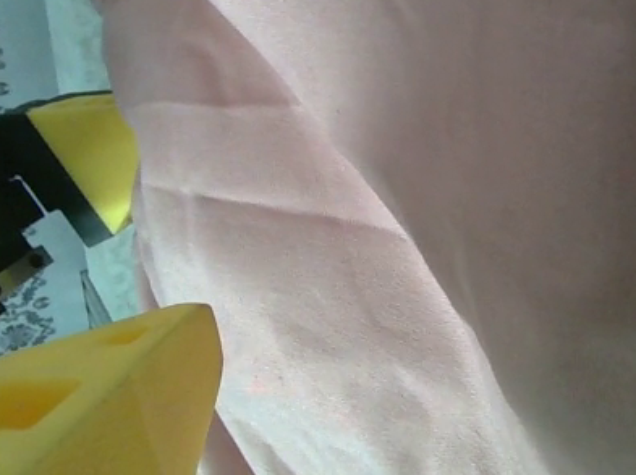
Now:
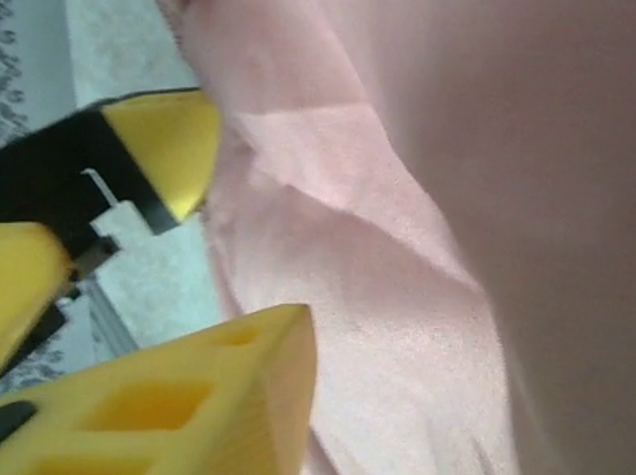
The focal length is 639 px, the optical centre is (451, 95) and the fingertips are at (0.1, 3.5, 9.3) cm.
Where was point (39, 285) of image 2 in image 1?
out of view
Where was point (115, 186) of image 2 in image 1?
[42, 193]
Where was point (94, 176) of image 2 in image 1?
[23, 184]
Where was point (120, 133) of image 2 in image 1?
[46, 136]
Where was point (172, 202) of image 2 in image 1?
[105, 203]
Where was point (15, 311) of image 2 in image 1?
out of view
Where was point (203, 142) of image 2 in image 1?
[130, 144]
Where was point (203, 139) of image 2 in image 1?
[130, 141]
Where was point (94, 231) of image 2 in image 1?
[27, 242]
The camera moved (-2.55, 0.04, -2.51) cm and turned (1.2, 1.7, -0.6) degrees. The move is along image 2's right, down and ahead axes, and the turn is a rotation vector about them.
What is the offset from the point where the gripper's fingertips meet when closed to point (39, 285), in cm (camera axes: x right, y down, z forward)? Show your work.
In image 1: out of view, so can't triangulate
Estimated depth ≈ 15.6 cm
Right of the camera ≈ -10.2 cm
Down from the camera ≈ 4.7 cm
From the fingertips = (right, down, depth) - fingertips = (-10.2, 4.7, 15.6) - (0.1, 3.5, 9.3) = (-10.3, 1.2, 6.3) cm
Between the fingers? no
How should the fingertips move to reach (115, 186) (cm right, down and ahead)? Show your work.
In image 1: (42, 193)
Lens distortion: small
Without the rotation = (42, 193) rotated by (-1.2, -1.7, 0.6) degrees = (12, 204)
Disparity in x = 12 - 115 = -103 px
Pixels from centre = 12 - 451 = -439 px
Depth = (focal length · move right - pixels from centre · move ahead) / disparity = (639 · (-2.55) - (-439) · (-2.51)) / (-103) = (-1629.45 - 1101.89) / (-103) = -2731.34 / (-103) = 26.5 cm
Right of the camera ≈ -14.1 cm
Down from the camera ≈ 3.8 cm
From the fingertips = (right, down, depth) - fingertips = (-14.1, 3.8, 26.5) - (0.1, 3.5, 9.3) = (-14.2, 0.3, 17.2) cm
Between the fingers? no
